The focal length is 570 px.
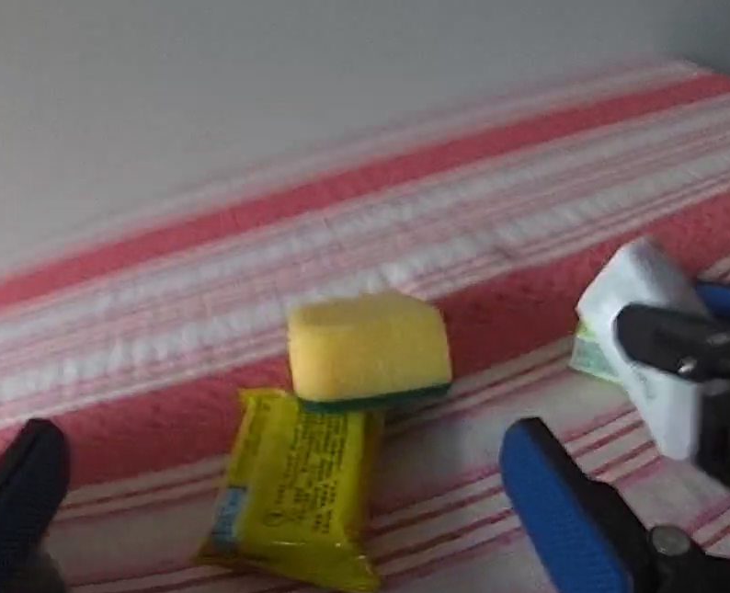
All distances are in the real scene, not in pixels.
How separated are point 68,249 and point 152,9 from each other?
185mm

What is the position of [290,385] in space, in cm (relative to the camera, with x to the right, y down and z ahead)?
(-3.1, 3.8, 23.5)

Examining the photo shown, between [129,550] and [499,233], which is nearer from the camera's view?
[129,550]

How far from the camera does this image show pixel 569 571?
0.270 ft

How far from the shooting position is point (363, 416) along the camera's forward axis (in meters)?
0.191

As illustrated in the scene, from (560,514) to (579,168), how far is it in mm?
298

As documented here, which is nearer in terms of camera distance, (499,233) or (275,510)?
(275,510)

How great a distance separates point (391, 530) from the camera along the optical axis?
17.4 cm

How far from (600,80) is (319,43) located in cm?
26.3

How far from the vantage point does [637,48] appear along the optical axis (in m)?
0.479

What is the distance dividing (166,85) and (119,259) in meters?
0.128

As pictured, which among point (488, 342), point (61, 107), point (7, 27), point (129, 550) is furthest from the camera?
point (61, 107)

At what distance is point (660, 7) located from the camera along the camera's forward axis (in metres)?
0.463

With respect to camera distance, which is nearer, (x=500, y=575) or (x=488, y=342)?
(x=500, y=575)

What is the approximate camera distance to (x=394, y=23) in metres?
0.391

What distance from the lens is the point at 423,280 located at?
0.912ft

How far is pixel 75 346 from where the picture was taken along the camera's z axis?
0.281 meters

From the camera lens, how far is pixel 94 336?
0.933ft

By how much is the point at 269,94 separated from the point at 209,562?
1.075 ft

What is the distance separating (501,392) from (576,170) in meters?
0.191

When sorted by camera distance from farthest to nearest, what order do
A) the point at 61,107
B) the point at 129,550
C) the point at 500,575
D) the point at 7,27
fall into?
1. the point at 61,107
2. the point at 7,27
3. the point at 129,550
4. the point at 500,575

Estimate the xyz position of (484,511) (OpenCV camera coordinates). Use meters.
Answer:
(0.041, 0.071, 0.174)

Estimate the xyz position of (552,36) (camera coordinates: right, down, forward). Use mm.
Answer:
(173, -225, 442)
